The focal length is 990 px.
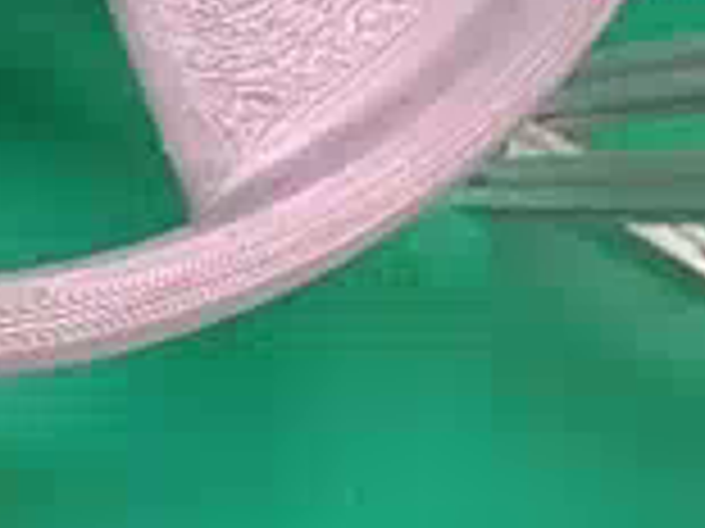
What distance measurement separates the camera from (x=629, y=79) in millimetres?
354

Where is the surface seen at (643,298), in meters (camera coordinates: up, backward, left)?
(-0.017, -0.470, -0.140)

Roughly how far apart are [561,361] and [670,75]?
0.485ft

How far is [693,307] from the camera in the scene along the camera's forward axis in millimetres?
494

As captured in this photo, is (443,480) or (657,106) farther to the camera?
(443,480)

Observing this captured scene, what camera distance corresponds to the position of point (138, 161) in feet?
1.06

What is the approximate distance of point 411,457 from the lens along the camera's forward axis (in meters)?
0.39

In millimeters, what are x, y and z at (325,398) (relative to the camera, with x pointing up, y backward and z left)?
(-50, -364, 10)

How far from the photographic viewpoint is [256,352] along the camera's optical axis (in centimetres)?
34.8

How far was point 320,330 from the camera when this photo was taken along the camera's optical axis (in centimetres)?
36.3

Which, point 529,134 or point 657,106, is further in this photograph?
point 529,134

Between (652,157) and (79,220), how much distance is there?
0.618 feet

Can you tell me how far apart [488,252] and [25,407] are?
7.81 inches

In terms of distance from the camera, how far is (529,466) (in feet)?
1.41

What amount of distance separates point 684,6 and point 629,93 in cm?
16.2

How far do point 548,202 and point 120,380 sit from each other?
0.545ft

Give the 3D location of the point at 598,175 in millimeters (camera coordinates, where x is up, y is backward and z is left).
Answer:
(31, -349, -87)

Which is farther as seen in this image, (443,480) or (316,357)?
(443,480)

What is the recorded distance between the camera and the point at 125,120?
0.32m

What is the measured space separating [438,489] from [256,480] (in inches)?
3.43

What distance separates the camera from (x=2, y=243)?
0.30 meters
